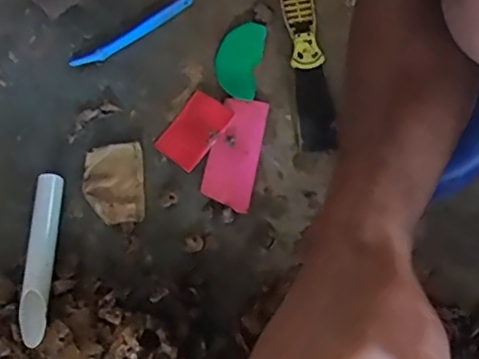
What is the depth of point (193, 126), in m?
0.566
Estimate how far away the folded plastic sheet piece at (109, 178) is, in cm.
55.0
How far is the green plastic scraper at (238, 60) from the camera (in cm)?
59.0
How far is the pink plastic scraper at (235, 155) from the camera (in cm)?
56.1
